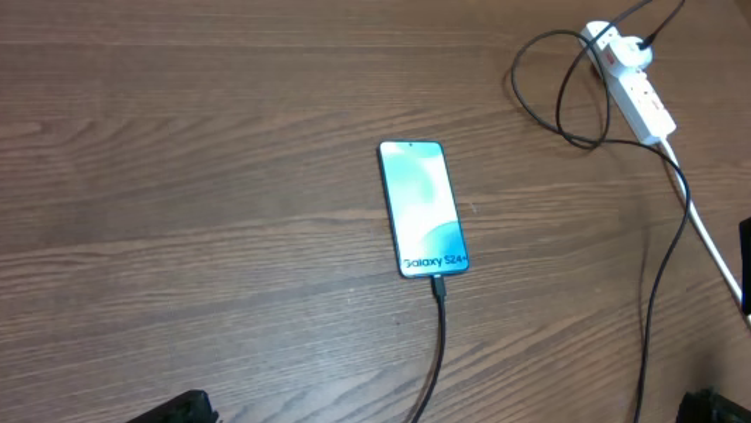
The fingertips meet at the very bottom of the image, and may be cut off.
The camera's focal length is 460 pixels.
1. The gripper needs to line up with the phone at pixel column 430, row 246; what side-to-side move does that take? A rough figure will do.
Left 0.01 m.
2. Along the gripper's pointing direction, how far is the fingertip plane from the phone at pixel column 430, row 246? A rough figure will do.
0.36 m.
